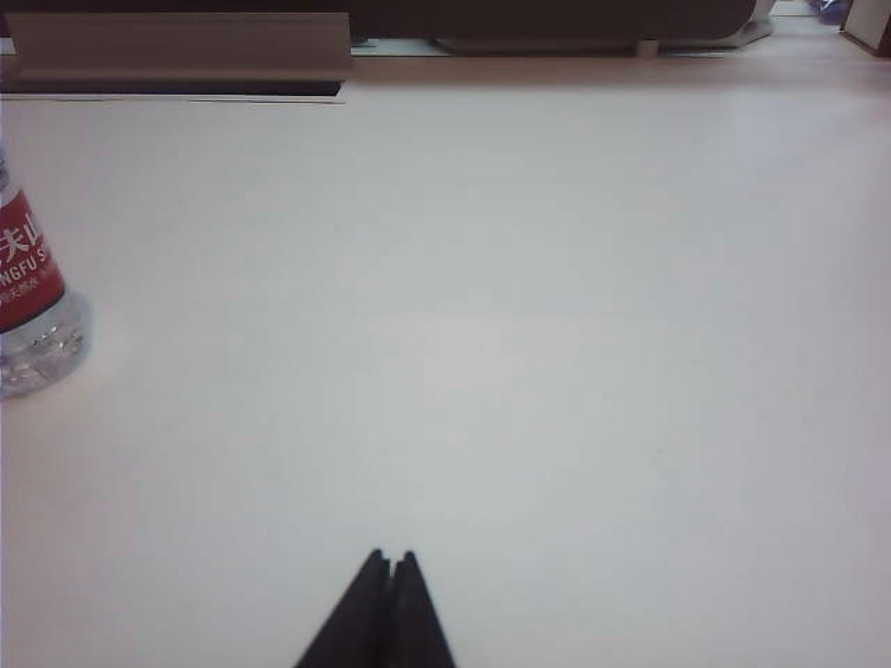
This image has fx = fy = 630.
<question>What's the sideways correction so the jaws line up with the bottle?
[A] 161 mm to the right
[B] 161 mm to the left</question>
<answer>B</answer>
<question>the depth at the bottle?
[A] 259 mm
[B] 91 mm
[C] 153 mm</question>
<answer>A</answer>
